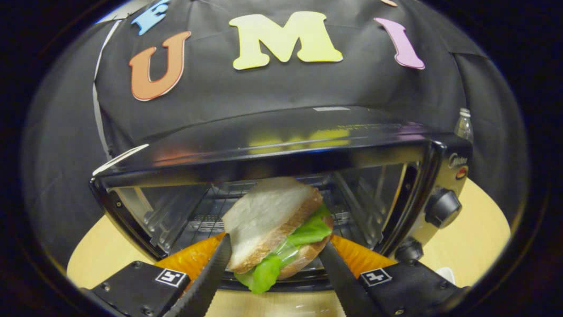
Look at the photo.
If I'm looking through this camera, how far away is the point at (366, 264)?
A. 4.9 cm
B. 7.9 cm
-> B
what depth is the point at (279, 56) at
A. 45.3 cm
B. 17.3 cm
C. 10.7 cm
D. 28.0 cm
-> A
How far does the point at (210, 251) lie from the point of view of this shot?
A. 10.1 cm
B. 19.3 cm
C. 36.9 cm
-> A
